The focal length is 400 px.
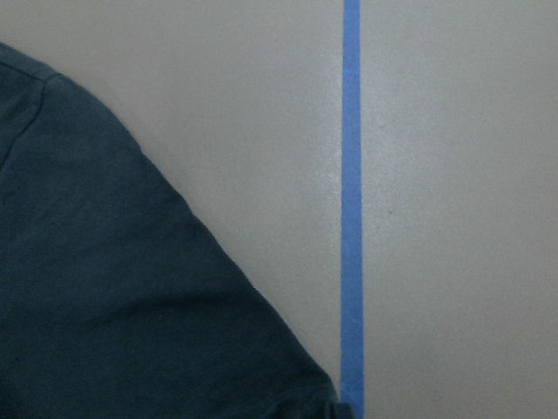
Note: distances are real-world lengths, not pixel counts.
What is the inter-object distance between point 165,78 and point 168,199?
8.0 cm

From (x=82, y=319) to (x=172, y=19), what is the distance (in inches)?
7.38

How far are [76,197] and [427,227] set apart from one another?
18.1 centimetres

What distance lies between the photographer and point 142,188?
21.3cm

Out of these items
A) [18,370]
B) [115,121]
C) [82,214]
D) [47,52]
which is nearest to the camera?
[18,370]

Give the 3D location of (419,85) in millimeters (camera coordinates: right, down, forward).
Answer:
(80, -70, 230)

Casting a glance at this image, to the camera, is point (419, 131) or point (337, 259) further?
point (419, 131)

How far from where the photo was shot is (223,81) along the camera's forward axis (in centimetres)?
23.7

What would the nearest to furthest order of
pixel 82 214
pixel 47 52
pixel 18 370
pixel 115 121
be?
pixel 18 370, pixel 82 214, pixel 115 121, pixel 47 52

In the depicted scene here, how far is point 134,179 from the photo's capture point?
215mm

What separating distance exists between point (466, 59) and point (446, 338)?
0.522ft

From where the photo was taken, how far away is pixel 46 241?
203 mm

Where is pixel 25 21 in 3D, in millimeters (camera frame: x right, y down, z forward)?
(-167, -123, 263)

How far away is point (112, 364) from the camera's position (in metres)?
0.179

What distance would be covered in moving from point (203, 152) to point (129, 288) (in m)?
0.080

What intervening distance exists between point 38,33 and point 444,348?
298mm

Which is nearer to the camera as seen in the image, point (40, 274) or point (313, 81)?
point (40, 274)

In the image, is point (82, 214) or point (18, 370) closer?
point (18, 370)

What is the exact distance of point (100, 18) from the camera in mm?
261

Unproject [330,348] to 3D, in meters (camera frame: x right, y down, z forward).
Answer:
(0.022, 0.062, 0.178)

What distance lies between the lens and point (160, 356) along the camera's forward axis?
0.588ft

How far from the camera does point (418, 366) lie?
6.84 inches

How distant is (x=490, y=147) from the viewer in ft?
0.698
